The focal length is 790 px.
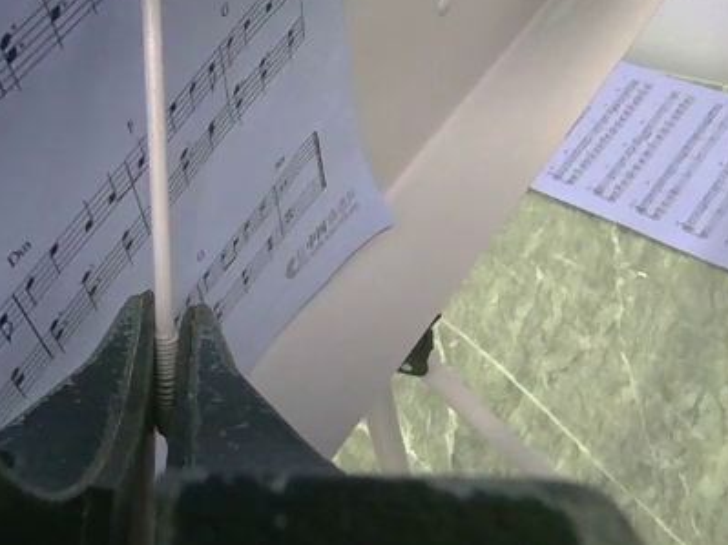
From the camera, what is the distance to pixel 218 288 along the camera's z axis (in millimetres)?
205

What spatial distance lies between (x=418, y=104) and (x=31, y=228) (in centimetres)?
14.5

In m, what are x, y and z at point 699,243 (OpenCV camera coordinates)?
(0.290, -0.028, 0.763)

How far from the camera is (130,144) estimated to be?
0.167 metres

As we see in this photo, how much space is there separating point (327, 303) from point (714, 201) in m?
0.639

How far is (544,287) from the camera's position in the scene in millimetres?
754

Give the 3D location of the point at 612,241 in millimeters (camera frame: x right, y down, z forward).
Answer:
(221, -30, 777)

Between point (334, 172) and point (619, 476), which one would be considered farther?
point (619, 476)

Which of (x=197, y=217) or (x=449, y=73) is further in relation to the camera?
(x=449, y=73)

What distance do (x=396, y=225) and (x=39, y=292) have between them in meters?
0.129

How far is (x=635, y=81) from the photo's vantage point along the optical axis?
2.940 ft

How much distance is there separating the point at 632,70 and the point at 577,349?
361 mm

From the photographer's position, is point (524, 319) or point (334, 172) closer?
point (334, 172)

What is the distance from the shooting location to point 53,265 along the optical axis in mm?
161

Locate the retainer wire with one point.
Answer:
[154, 57]

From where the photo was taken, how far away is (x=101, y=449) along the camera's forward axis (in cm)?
7.7

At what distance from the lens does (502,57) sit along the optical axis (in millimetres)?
297

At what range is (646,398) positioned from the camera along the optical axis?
2.234 feet
